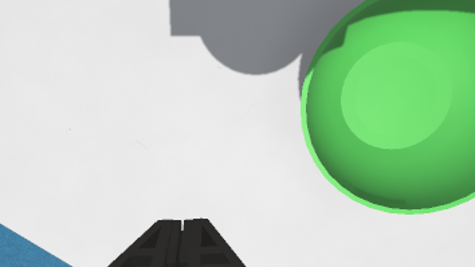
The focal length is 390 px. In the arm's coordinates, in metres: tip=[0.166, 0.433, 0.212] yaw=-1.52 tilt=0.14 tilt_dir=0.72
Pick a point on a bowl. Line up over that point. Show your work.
Bowl: at (423, 97)
Going straight down, the gripper lands at: (222, 121)
Gap right in the picture ≈ 0.124 m
Gap up in the picture ≈ 0.015 m
Picture right, in the arm's axes = (cos(yaw), sin(yaw)) = (cos(-1.52), sin(-1.52)) = (0.051, -0.999)
Picture up, in the arm's axes = (-sin(yaw), cos(yaw)) = (0.999, 0.051)
Move = gap right * picture right + gap up * picture up = 0.124 * (0.051, -0.999) + 0.015 * (0.999, 0.051) = (0.021, -0.123) m
Target = tip + move = (0.166, 0.433) + (0.021, -0.123) = (0.187, 0.310) m
Length of the move = sqrt(0.021^2 + (-0.123)^2) = 0.125 m
Lined up already (within 0.02 m)? 0.125 >= 0.02, so no
